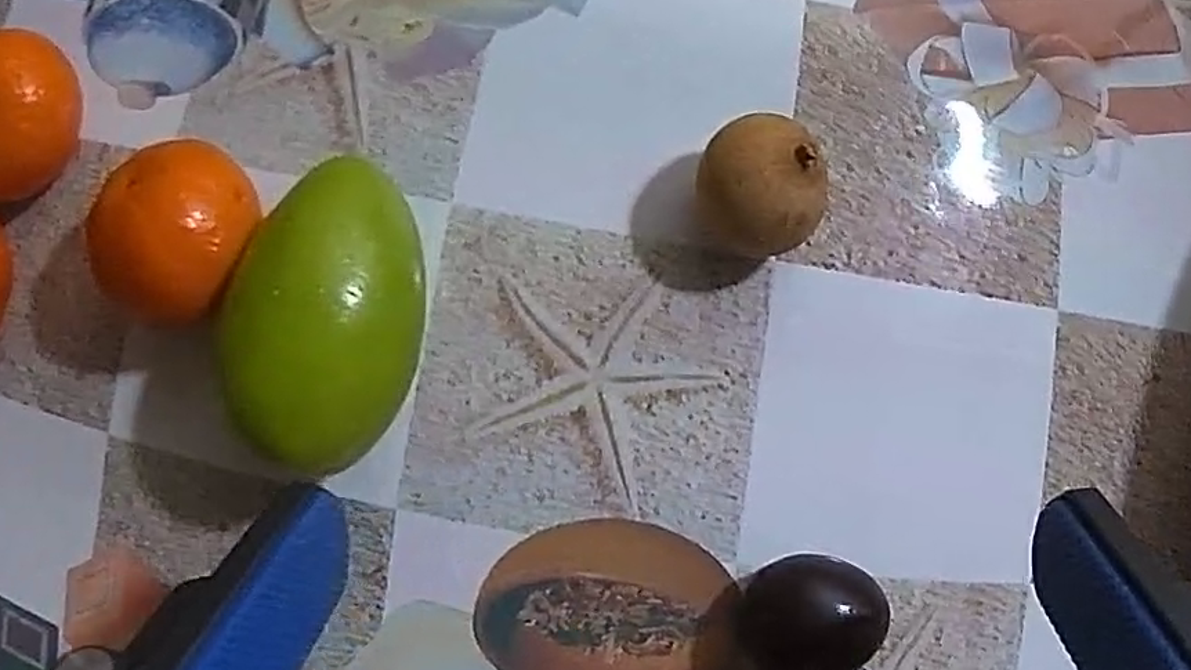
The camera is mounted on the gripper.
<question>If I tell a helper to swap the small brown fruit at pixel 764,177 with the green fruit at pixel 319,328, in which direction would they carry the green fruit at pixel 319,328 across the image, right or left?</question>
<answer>right</answer>
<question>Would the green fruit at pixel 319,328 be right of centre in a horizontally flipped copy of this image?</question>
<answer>yes</answer>
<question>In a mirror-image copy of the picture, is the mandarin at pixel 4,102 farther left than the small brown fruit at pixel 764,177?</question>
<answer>no</answer>
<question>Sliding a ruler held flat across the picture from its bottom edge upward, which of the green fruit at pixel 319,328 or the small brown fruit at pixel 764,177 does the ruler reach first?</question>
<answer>the green fruit</answer>
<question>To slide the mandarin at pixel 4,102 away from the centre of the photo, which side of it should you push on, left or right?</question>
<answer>right</answer>
